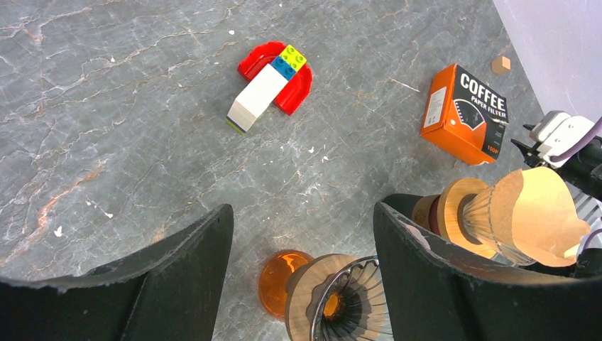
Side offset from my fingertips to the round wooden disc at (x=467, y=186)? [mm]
My estimate is 197 millimeters right.
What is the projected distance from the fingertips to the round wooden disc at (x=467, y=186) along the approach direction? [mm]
It's 137 millimeters.
